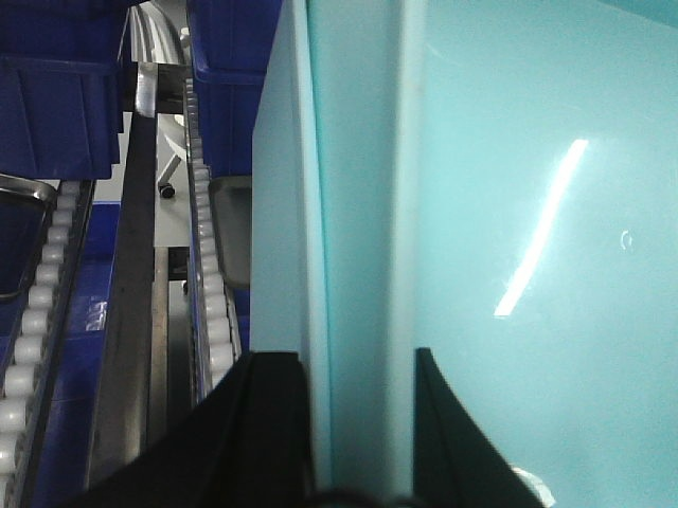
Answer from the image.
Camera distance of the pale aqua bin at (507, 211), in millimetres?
200 mm
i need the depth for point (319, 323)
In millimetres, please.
114 mm
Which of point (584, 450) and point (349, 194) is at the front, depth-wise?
point (349, 194)
